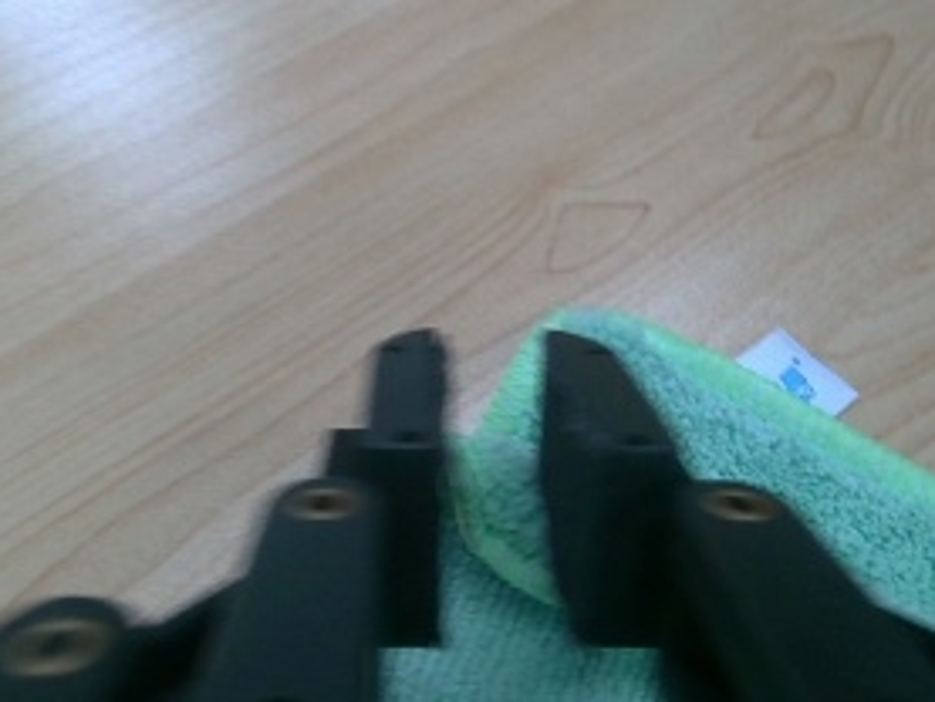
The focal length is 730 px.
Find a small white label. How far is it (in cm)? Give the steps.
Position in the image: (778, 359)
Opposite edges: (756, 343), (851, 400)
Size in pixels = √((851 − 756)² + (400 − 343)²) = 111 px
Actual size ≈ 2.1 cm
Distance = focal length × actual size ÷ size in pixels = 730 × 2.1 ÷ 111 = 13.8 cm
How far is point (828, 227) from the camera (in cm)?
16.5
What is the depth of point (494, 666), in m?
0.100
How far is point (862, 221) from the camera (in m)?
0.166
